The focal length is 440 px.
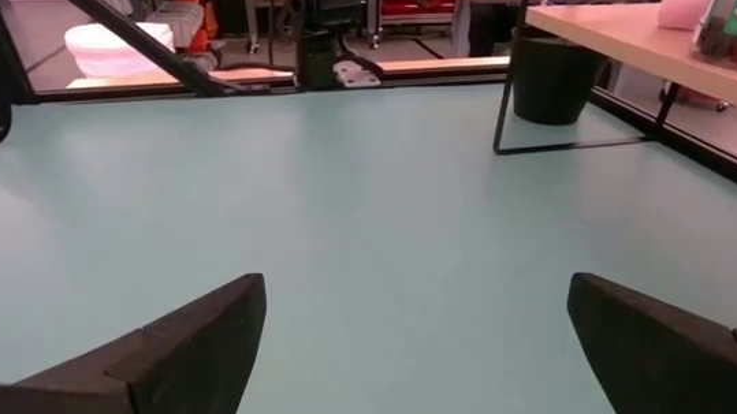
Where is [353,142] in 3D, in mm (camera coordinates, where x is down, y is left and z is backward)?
(-71, 16, -491)

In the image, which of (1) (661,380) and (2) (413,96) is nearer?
(1) (661,380)

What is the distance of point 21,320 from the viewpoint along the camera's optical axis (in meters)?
0.27

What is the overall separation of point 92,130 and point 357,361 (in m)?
0.43

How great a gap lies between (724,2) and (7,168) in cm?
57.8

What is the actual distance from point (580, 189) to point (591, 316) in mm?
356

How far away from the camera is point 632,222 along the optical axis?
0.37 meters

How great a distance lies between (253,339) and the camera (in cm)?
9.7

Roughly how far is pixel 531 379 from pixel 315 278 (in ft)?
0.49

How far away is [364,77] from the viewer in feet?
2.05

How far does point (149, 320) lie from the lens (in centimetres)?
27.2

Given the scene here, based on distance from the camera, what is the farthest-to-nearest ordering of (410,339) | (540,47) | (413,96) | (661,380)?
(413,96)
(540,47)
(410,339)
(661,380)

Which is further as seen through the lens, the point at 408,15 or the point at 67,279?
the point at 408,15

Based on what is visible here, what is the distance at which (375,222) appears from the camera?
36.6 cm

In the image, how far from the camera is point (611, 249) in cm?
33.7

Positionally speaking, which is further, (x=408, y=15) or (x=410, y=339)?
(x=408, y=15)

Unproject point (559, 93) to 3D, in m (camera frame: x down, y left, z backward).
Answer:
(-0.132, -0.223, -0.512)

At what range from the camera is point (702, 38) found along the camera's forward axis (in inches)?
9.71

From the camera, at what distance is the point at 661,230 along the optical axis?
0.36 metres

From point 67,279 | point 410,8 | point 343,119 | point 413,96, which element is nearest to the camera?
point 67,279

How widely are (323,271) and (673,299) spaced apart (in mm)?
238

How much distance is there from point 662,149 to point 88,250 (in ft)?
1.88

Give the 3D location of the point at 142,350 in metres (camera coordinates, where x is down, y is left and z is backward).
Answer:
(0.021, 0.034, -0.066)
